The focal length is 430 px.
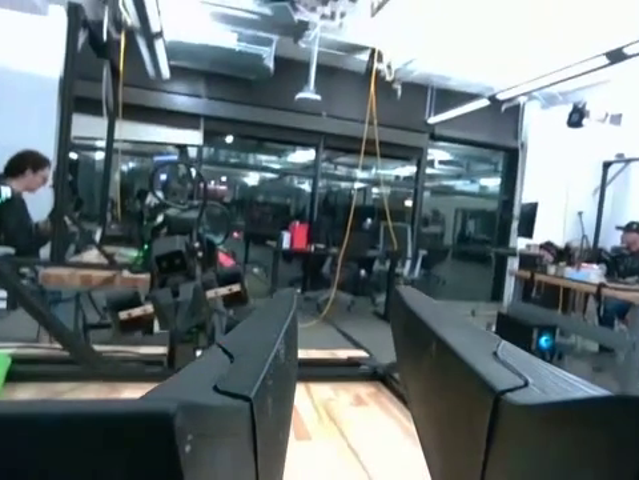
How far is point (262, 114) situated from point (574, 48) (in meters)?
3.339

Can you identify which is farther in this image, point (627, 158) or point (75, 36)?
point (627, 158)

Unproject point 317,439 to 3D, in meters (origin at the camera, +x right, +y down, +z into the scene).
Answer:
(-0.003, 0.270, 0.589)

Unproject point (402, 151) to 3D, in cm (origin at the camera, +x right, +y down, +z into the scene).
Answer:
(103.1, -109.9, 540.3)

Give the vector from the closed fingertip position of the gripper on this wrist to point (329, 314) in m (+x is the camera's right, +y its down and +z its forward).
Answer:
(0.102, 0.816, 4.812)

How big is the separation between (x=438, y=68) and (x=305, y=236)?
254.1cm

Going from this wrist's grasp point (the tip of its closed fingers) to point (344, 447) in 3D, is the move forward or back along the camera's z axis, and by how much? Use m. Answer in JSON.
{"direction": "forward", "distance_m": 0.467}

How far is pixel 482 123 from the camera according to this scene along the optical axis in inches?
218.38

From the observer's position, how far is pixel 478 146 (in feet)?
18.413

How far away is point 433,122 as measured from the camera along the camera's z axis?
17.908 ft

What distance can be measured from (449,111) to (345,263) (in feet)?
7.760

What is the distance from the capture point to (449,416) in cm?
8.2

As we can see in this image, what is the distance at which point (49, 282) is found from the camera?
1.620 m

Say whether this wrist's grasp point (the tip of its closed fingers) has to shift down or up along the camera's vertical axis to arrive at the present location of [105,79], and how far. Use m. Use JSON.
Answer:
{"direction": "up", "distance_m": 1.522}

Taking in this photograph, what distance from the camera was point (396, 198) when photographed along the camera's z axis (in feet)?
17.641

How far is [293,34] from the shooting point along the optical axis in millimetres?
4396

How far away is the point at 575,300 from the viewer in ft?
11.674

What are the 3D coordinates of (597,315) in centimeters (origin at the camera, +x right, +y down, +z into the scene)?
(223.2, 60.5, 349.5)

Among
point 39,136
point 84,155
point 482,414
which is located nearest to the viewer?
point 482,414

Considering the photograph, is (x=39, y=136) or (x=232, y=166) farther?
(x=232, y=166)

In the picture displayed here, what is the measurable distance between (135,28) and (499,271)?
16.294 ft

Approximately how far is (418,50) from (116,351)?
4.703m

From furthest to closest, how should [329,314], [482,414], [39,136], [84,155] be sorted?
[329,314] > [84,155] > [39,136] > [482,414]

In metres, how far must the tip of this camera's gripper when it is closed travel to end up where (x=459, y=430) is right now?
0.039

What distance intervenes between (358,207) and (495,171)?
1.931m

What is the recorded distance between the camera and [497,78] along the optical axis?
512.4 centimetres
